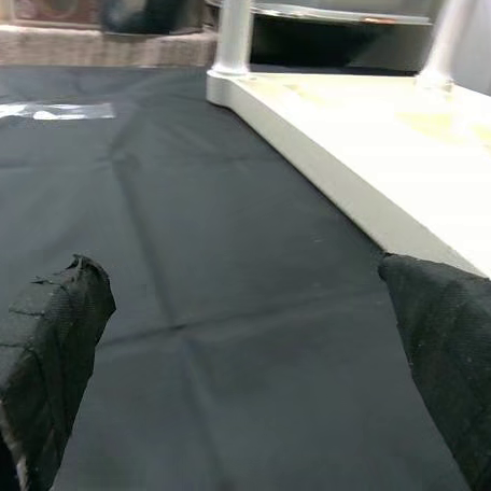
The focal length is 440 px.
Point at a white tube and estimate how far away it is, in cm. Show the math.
Pixel: (235, 30)
Edges: (220, 22), (252, 26)
Apparent span = √((252 - 220)² + (26 - 22)²) = 32 px
Real span ≈ 3.7 cm
Distance from the camera = focal length · real span / apparent span = 440 · 3.7 / 32 = 50.9 cm
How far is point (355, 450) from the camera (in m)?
0.16
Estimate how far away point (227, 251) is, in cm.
26.2
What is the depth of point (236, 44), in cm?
51.2
